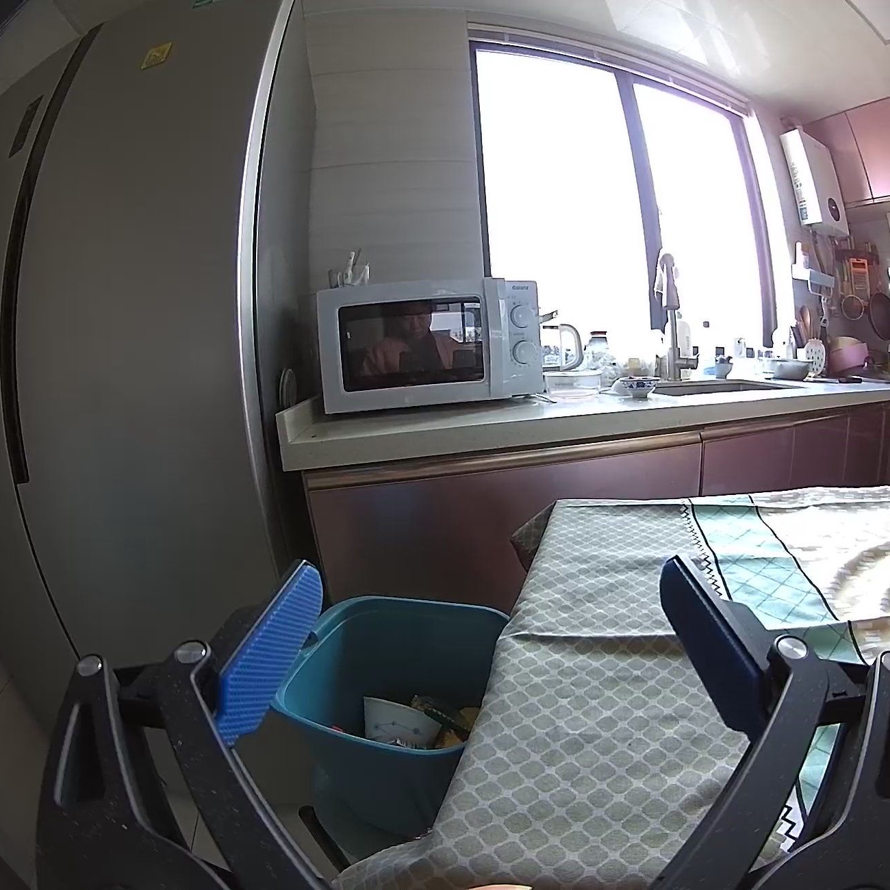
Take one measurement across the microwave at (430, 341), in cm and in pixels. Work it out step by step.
True span ≈ 45.8 cm
Opposite edges: (317, 351), (540, 333)
Span in pixels = √((540 − 317)² + (351 − 333)²) = 224 px
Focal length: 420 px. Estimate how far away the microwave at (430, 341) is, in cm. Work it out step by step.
Depth = focal length × true span / span in pixels = 420 × 45.8 / 224 = 85.9 cm
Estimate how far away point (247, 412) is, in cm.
48.8
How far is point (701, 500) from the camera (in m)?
0.479
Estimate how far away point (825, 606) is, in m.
0.238
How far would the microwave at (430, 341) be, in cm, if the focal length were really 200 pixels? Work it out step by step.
Depth = focal length × true span / span in pixels = 200 × 45.8 / 224 = 40.9 cm
